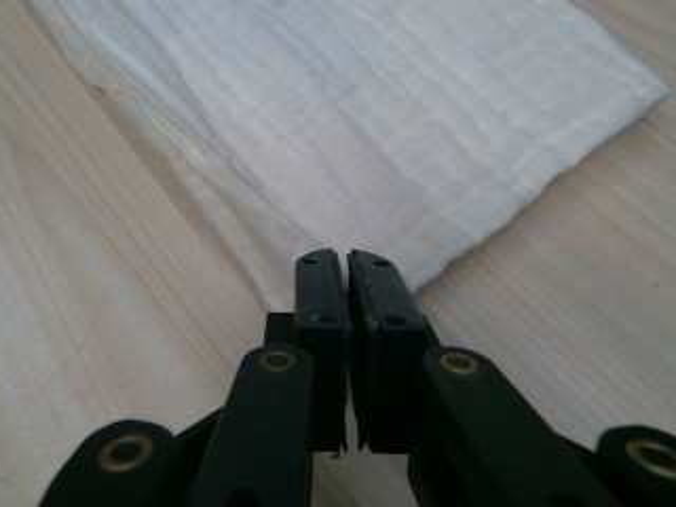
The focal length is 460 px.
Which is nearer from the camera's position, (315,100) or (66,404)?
(66,404)

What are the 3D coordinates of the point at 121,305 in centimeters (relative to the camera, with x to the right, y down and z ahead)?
(-5.9, 1.4, 11.9)

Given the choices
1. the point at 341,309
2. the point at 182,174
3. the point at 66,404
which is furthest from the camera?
the point at 182,174

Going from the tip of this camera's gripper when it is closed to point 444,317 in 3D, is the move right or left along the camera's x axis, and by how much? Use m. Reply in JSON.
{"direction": "right", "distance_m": 0.029}

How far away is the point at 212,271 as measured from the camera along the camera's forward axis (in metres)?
0.12

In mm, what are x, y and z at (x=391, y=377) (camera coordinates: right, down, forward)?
(8, 20, 75)

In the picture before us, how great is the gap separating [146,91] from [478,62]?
0.362 ft

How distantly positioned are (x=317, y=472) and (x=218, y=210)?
0.07m

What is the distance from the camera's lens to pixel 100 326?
0.384ft

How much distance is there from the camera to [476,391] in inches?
2.53

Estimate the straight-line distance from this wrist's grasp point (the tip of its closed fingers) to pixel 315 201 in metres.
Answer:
0.02

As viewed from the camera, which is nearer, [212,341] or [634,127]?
[212,341]

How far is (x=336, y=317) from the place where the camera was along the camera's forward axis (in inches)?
3.02

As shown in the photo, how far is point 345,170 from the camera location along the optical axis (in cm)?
12.5

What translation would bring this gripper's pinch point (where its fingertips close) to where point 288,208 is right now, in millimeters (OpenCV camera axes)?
(-11, -18, 6)

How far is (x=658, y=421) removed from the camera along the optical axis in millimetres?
117

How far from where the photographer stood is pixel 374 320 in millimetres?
75

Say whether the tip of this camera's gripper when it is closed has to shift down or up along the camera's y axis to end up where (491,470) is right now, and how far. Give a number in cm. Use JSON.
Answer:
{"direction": "down", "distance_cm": 1.7}

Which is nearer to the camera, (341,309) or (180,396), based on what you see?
(341,309)

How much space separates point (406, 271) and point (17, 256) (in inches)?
4.27

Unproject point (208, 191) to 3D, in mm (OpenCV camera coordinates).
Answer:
(-39, -18, 133)

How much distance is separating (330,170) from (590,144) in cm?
8.1

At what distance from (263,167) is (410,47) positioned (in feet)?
0.23

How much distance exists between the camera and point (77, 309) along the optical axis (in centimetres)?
11.8

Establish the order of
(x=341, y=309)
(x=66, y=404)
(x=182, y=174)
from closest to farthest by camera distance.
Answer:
(x=341, y=309) < (x=66, y=404) < (x=182, y=174)

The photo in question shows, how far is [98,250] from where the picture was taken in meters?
0.12
